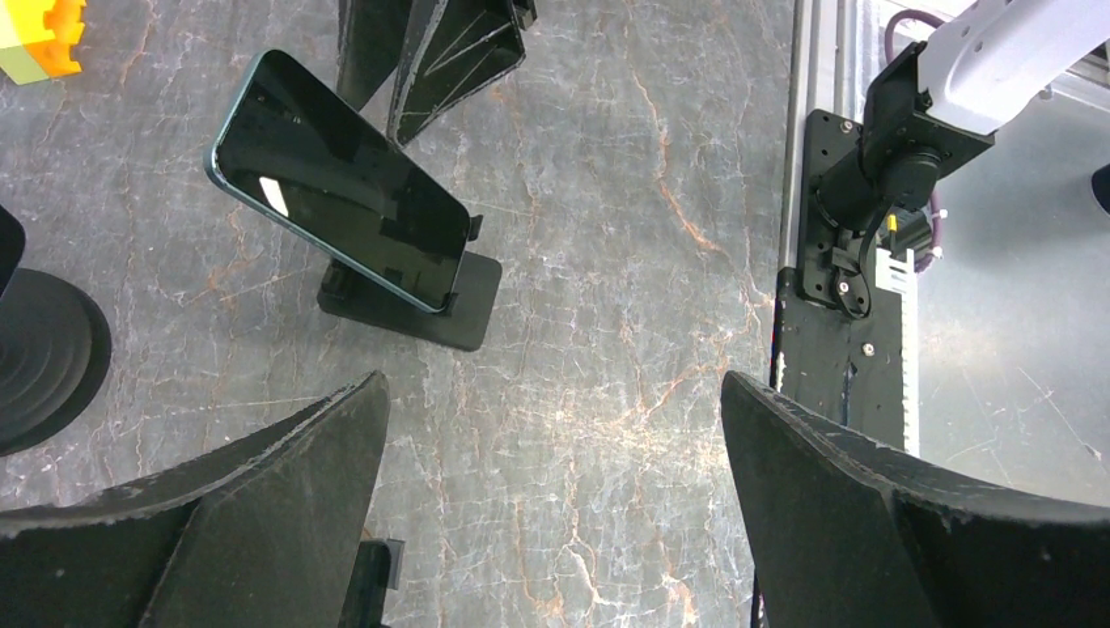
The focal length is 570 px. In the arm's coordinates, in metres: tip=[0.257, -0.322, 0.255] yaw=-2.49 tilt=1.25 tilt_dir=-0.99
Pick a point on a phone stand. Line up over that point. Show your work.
Phone stand: at (352, 297)
Going straight down, the gripper lands at: (492, 472)
Gap right in the image ~ -0.098 m
Gap up in the image ~ 0.112 m
Image right, in the arm's axes = (cos(yaw), sin(yaw)) = (cos(-2.49), sin(-2.49)) = (-0.795, -0.606)
Image up, in the arm's axes = (-sin(yaw), cos(yaw)) = (0.606, -0.795)
Move = gap right * image right + gap up * image up = -0.098 * (-0.795, -0.606) + 0.112 * (0.606, -0.795) = (0.146, -0.030) m
Goal = tip + move = (0.257, -0.322) + (0.146, -0.030) = (0.403, -0.352) m
Distance to move = sqrt(0.146**2 + (-0.030)**2) = 0.149 m
Lined up to begin with (within 0.02 m)? 0.149 >= 0.02, so no
